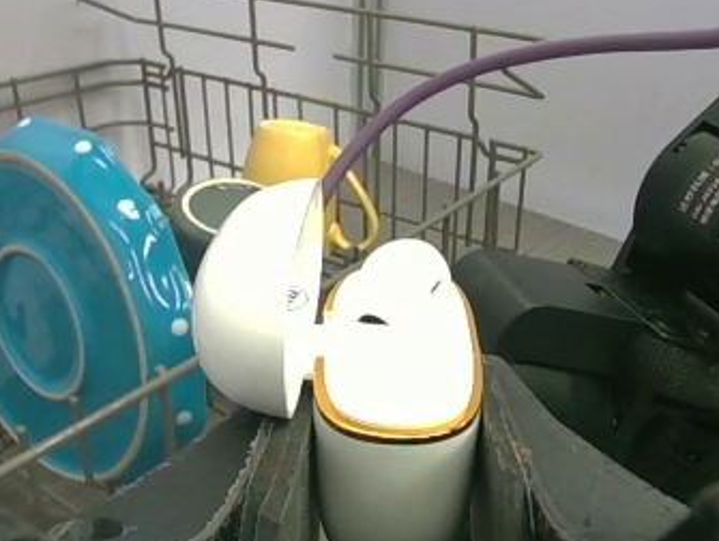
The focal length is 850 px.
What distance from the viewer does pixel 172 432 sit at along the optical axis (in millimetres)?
385

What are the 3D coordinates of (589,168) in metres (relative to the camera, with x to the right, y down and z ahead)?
(0.244, -0.108, 0.880)

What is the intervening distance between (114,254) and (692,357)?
242 mm

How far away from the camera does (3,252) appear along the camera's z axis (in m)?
0.422

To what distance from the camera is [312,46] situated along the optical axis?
3.196 feet

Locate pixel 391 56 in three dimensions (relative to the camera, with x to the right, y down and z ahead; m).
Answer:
(0.040, -0.257, 1.014)

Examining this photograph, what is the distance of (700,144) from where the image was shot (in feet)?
0.824

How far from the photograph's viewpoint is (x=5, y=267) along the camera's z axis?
1.408 ft

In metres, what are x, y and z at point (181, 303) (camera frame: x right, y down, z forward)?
(-0.077, 0.014, 0.372)

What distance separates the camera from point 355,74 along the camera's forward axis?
1.042 meters

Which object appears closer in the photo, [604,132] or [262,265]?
[262,265]

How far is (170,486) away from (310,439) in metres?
0.027

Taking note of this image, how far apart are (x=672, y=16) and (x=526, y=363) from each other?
66.5 centimetres

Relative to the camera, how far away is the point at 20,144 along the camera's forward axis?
394 millimetres

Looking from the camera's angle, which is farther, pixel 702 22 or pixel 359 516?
pixel 702 22

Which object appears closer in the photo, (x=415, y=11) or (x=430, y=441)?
(x=430, y=441)

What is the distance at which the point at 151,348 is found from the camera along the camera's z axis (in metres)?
0.369

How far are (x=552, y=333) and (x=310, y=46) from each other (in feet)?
2.675

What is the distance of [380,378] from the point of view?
110mm

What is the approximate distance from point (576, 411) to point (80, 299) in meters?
0.251

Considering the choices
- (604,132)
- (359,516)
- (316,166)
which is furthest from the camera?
(604,132)

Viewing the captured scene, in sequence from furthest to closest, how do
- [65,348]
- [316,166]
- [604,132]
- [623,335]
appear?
[604,132] > [316,166] > [65,348] > [623,335]

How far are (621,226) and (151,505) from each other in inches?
33.53
